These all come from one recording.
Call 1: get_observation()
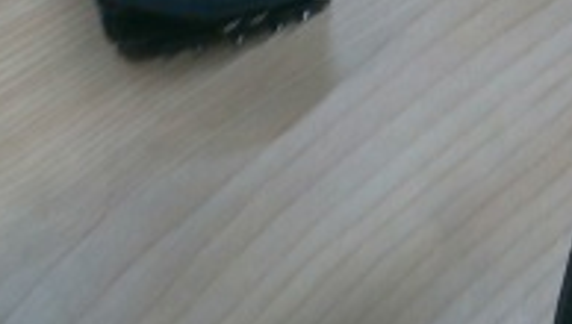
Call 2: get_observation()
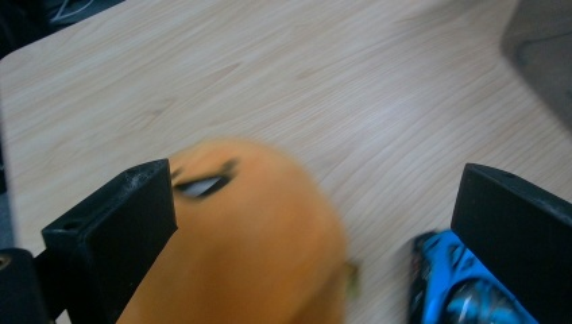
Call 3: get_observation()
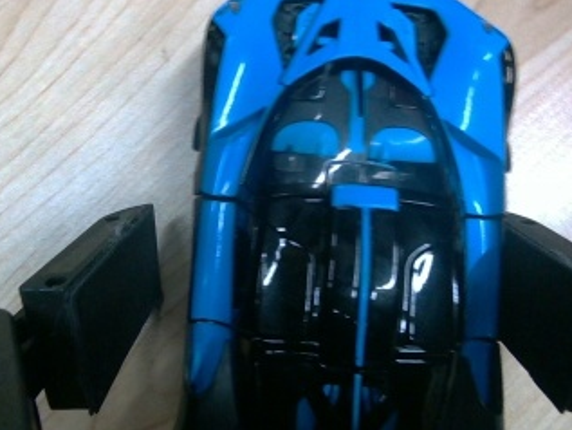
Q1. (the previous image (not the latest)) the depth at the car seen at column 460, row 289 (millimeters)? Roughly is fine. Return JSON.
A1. {"value_mm": 159}

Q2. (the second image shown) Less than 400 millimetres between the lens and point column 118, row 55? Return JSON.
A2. {"value": true}

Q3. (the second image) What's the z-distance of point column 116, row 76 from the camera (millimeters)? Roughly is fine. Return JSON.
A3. {"value_mm": 312}

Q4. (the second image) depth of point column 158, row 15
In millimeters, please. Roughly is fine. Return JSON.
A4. {"value_mm": 353}

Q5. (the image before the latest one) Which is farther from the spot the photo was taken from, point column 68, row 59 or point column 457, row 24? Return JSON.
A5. {"value": "point column 68, row 59"}

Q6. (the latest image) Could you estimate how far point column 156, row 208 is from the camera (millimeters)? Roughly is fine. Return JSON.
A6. {"value_mm": 104}

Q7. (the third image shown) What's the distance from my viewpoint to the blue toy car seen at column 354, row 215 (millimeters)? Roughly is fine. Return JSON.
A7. {"value_mm": 67}

